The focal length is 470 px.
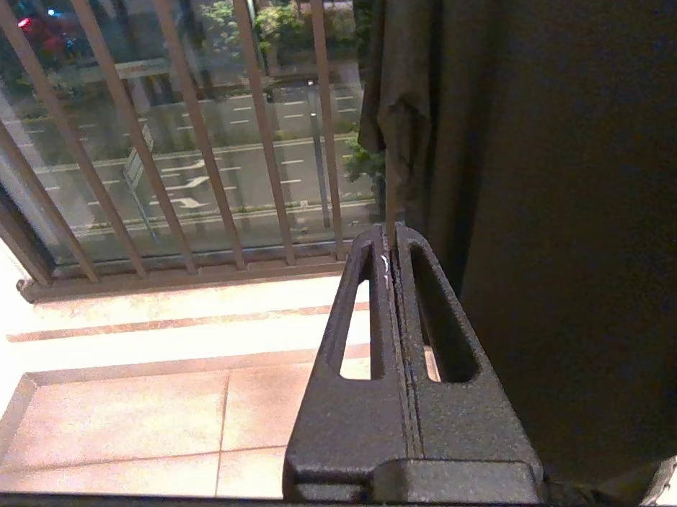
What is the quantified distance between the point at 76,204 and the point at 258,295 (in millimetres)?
456

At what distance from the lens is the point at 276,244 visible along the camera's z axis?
118.1 centimetres

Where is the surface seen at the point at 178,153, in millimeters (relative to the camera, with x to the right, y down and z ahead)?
(-325, -205, 971)

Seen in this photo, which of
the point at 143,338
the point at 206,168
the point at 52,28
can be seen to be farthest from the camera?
the point at 143,338

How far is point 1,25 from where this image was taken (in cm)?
78.2

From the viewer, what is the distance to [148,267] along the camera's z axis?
1172 mm

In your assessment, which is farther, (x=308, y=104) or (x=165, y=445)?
(x=165, y=445)

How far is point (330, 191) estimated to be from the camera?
107.4 centimetres

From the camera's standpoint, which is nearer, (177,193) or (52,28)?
(52,28)

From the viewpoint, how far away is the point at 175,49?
0.82 meters

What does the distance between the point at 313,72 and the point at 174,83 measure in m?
0.25

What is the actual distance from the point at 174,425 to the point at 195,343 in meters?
0.21

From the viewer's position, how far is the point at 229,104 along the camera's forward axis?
0.91 metres

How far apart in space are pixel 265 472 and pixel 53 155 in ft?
2.76

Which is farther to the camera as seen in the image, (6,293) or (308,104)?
(6,293)

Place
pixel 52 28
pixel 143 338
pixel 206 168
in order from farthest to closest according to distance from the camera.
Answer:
1. pixel 143 338
2. pixel 206 168
3. pixel 52 28

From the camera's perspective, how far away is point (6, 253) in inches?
43.82

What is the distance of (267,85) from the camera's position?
34.71 inches

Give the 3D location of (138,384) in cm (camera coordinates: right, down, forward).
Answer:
(-55.0, 36.6, 130.6)

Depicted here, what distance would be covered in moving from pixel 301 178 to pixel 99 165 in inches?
16.46

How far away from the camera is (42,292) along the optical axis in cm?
117.0

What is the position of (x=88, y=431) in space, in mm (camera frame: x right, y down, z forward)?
(-647, 464, 1220)

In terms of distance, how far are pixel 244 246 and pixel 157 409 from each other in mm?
505
